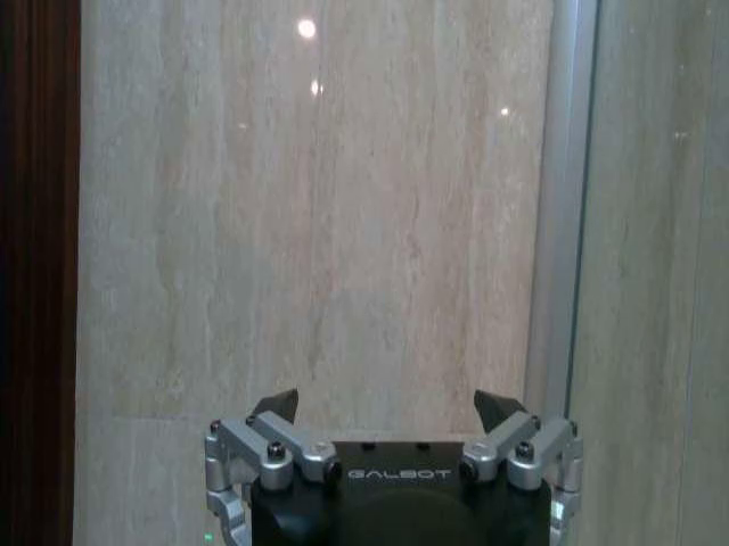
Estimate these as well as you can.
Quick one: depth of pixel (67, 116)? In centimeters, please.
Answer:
Approx. 36.6 cm
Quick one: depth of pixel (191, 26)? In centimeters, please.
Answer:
Approx. 38.5 cm
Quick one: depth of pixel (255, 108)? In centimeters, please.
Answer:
Approx. 40.3 cm
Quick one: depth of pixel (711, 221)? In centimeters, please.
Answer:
Approx. 45.5 cm
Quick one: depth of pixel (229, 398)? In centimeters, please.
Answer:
Approx. 41.8 cm
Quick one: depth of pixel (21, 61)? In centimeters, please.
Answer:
Approx. 36.0 cm
